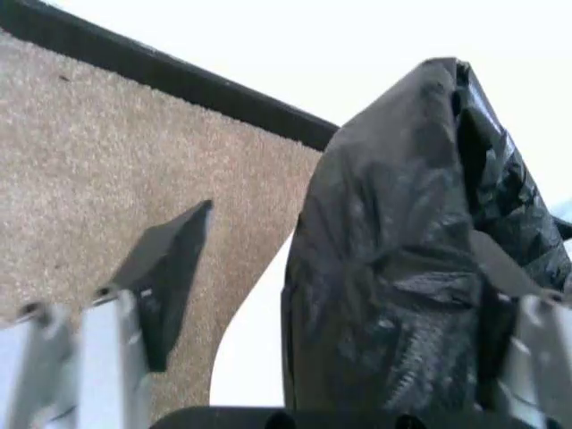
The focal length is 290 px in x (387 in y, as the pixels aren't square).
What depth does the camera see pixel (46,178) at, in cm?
33.6 centimetres
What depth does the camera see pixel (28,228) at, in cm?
31.0 centimetres
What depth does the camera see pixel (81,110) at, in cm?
38.3 centimetres
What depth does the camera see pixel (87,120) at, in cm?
38.1 centimetres
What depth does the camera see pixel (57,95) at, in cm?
37.6 centimetres
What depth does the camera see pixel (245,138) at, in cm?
49.0 centimetres
